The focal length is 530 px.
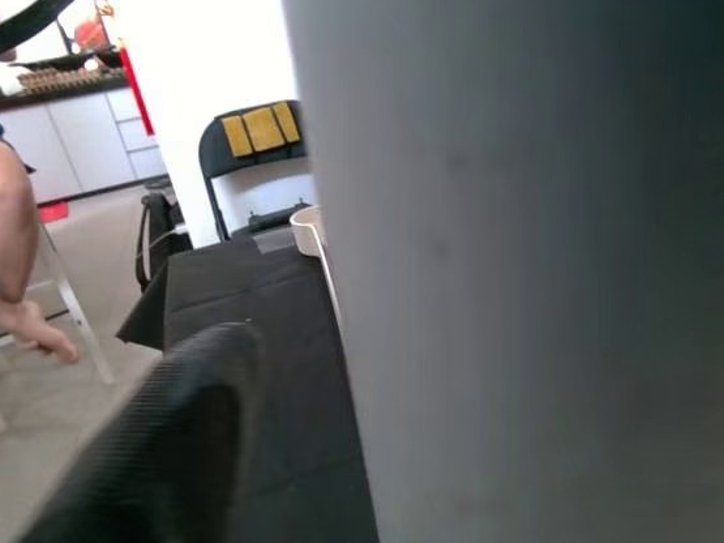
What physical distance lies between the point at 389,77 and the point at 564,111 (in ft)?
0.059

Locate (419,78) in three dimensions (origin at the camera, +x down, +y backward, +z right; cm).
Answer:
(-2.0, -5.4, 0.6)

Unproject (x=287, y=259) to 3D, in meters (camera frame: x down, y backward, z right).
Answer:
(-0.013, -0.559, -0.079)

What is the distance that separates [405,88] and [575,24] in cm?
1.7

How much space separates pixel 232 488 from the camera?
0.072 metres

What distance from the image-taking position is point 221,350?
78mm

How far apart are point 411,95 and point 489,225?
0.051 ft

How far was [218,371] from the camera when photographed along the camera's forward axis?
0.073 m

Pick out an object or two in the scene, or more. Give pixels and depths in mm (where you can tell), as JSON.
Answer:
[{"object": "leg", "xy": [568, 287], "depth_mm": 59}, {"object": "black chair", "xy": [252, 158]}]

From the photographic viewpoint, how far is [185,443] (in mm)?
63

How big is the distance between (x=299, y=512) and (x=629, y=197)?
23.3 cm

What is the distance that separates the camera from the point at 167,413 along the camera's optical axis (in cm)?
6.3

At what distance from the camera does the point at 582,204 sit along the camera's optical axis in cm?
5.2

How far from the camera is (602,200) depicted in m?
0.051

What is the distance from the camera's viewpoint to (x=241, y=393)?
0.247ft
